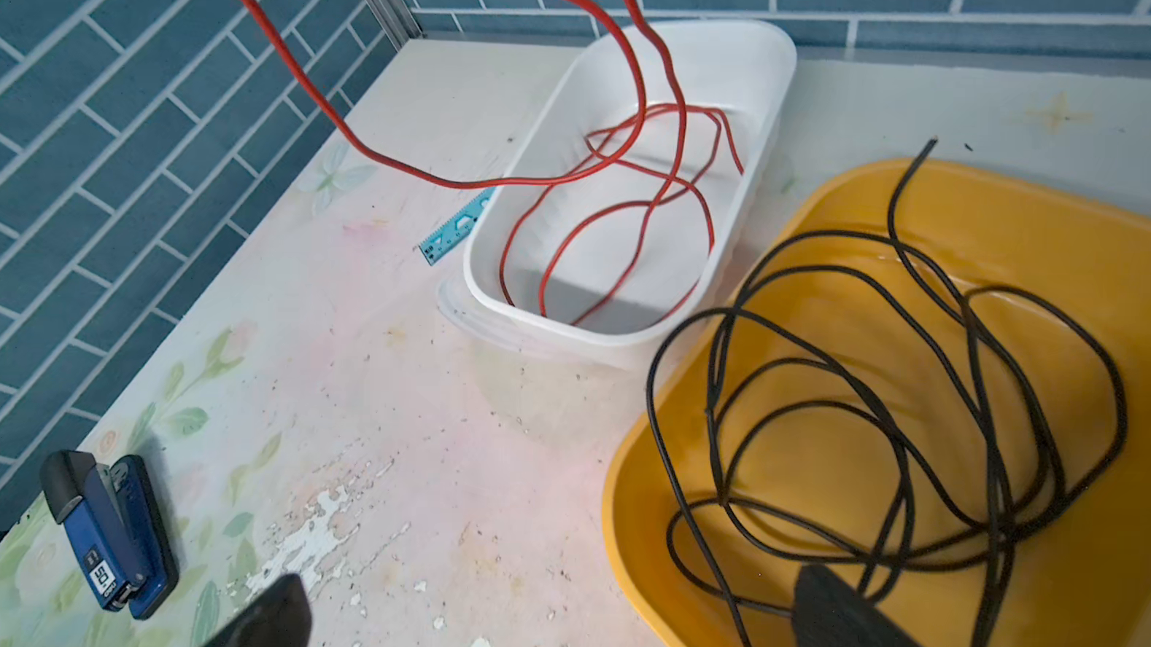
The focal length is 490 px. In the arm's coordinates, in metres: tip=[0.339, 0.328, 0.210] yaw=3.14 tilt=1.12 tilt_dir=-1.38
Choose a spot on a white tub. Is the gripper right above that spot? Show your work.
White tub: at (727, 60)
Going straight down, the gripper lands at: (660, 638)
Offset right in the picture ≈ 0.096 m
Offset up in the picture ≈ 0.336 m
Picture right, in the arm's axes = (cos(yaw), sin(yaw)) = (cos(3.14), sin(3.14)) = (-1.000, 0.002)
Picture up, in the arm's axes = (-sin(yaw), cos(yaw)) = (-0.002, -1.000)
Move = offset right * picture right + offset up * picture up = 0.096 * (-1.000, 0.002) + 0.336 * (-0.002, -1.000) = (-0.097, -0.336) m
New position = tip + move = (0.339, 0.328) + (-0.097, -0.336) = (0.242, -0.008) m
Length of the move = sqrt((-0.097)^2 + (-0.336)^2) = 0.350 m
Lined up (within 0.02 m)? 0.350 >= 0.02, so no
